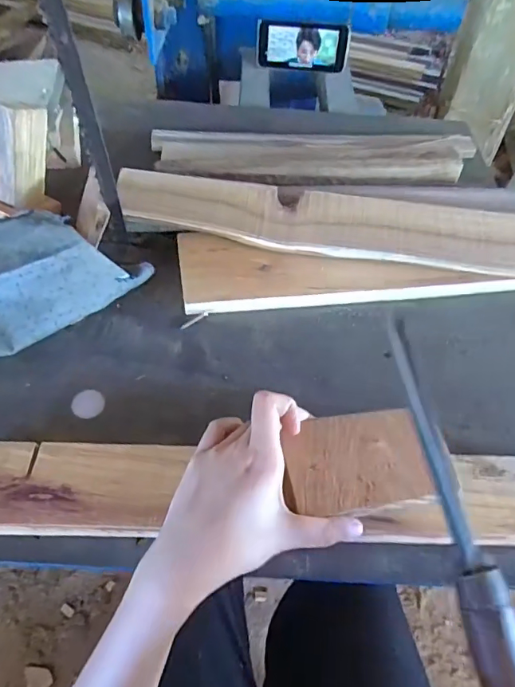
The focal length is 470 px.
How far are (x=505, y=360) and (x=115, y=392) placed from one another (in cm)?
36.2

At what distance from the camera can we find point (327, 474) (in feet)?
1.04

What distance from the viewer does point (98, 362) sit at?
0.41 m

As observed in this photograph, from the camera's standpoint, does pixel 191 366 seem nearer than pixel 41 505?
No

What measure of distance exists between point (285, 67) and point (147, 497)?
770 millimetres

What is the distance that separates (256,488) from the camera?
287mm

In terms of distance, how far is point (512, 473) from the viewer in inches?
13.62

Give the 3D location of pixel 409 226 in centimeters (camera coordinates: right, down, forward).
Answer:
(15.8, -12.2, 48.7)

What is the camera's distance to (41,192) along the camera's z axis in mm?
499

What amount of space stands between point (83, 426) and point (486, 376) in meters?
0.36

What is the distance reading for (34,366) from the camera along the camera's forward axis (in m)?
0.41

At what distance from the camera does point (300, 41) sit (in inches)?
30.42

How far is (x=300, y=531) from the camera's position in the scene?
0.29 metres

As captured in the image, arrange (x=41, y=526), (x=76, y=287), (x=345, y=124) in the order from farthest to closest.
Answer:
(x=345, y=124) → (x=76, y=287) → (x=41, y=526)

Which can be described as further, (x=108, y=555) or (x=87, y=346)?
(x=87, y=346)

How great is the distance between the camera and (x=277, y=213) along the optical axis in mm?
483

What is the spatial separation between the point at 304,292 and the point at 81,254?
206 millimetres

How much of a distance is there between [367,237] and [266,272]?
110 millimetres

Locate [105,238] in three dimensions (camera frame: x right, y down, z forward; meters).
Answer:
(-0.160, -0.110, 0.491)

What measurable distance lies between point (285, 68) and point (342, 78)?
0.337 ft

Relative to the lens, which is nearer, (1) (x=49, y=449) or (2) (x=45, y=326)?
(1) (x=49, y=449)

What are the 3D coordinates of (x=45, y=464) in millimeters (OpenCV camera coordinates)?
(-150, 85, 329)

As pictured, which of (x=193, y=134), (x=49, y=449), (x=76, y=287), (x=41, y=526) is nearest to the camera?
(x=41, y=526)
